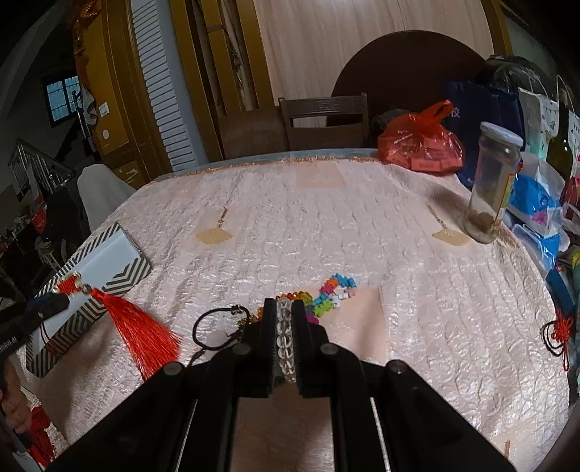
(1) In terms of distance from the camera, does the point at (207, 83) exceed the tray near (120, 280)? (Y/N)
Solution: Y
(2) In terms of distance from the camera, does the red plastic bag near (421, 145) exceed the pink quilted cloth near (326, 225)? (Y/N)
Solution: Y
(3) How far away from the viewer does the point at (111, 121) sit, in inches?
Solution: It's about 35.1 in away.
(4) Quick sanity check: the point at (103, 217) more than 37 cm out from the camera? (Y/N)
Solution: Y
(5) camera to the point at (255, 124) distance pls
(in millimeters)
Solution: It's roughly 964 mm from the lens.
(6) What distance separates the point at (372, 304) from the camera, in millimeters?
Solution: 216 mm from the camera.
